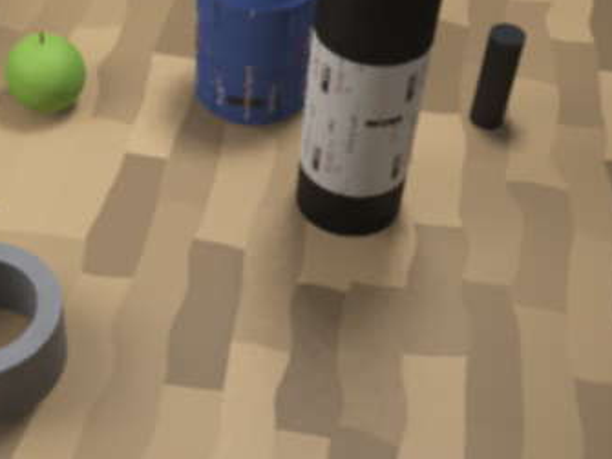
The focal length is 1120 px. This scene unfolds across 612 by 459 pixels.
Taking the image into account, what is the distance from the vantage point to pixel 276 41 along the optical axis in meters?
0.798

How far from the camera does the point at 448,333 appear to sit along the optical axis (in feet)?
2.411

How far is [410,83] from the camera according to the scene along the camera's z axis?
2.291ft

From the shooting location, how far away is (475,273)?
2.537 feet

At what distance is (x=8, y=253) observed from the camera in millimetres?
687

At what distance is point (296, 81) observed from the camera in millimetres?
840

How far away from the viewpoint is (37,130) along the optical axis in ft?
2.746
